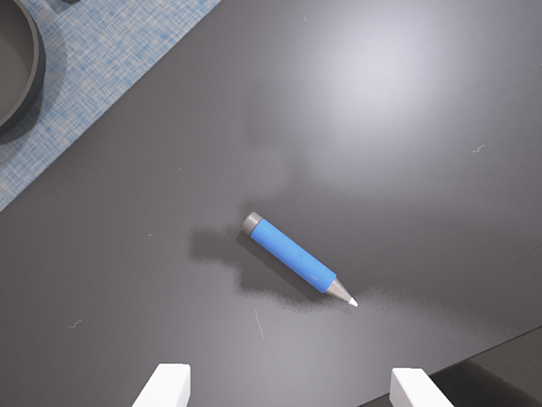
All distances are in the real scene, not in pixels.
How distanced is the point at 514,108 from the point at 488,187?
5.8cm

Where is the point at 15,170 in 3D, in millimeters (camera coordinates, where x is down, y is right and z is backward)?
(-24, -181, -253)

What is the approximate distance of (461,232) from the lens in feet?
0.761

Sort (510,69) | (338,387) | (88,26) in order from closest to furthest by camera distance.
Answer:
(338,387) → (510,69) → (88,26)

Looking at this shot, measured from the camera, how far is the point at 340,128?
24.6 centimetres

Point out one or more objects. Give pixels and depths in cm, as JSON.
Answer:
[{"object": "marker", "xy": [295, 257], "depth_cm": 22.1}]

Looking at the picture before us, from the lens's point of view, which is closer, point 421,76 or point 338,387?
point 338,387

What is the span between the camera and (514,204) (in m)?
0.233

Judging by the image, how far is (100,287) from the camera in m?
0.239

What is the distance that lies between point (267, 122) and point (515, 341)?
1.104 meters

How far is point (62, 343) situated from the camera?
0.235m

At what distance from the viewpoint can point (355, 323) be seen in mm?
227

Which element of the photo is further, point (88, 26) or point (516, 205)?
point (88, 26)

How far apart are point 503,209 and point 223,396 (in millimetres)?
217

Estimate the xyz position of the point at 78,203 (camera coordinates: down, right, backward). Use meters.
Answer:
(0.000, -0.134, -0.248)

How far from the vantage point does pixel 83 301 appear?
9.39 inches

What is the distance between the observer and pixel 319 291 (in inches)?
9.11

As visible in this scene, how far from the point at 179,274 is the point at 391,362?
147mm
